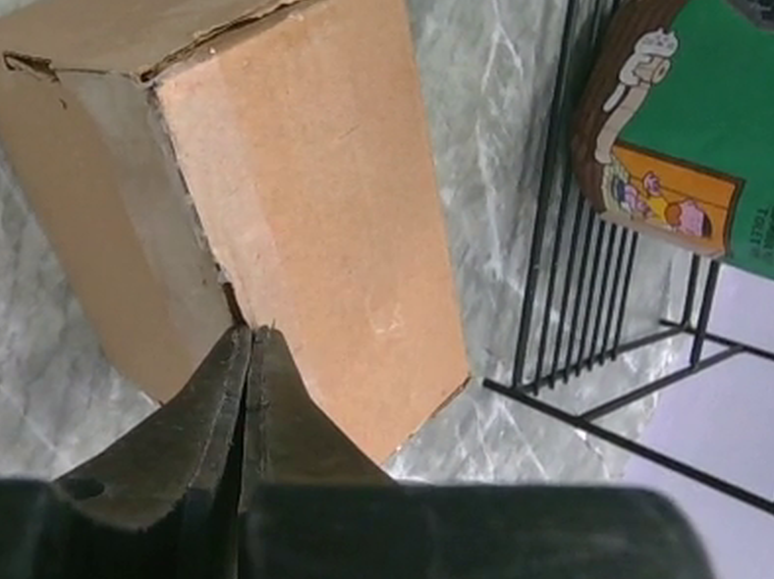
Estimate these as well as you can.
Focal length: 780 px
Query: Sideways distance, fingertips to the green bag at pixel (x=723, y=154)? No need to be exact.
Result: 18 centimeters right
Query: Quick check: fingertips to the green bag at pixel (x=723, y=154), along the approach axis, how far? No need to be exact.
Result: 15 centimeters
